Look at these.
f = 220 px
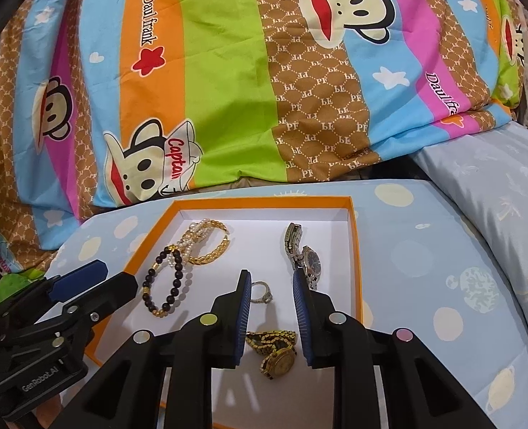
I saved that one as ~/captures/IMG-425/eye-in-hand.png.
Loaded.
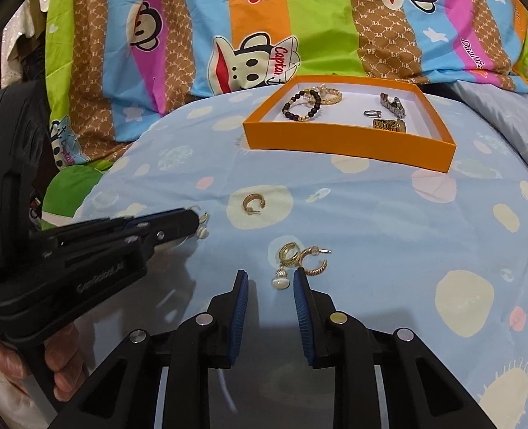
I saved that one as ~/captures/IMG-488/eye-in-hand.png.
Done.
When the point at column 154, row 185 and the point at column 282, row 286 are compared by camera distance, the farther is the point at column 154, row 185.
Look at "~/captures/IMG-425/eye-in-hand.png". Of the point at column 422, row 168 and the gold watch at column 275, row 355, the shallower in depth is the gold watch at column 275, row 355.
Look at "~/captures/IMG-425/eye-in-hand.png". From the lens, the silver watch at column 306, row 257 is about eighteen centimetres away.
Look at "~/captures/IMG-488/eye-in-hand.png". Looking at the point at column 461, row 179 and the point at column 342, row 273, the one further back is the point at column 461, row 179.
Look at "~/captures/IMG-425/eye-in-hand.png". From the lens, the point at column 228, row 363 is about six centimetres away.
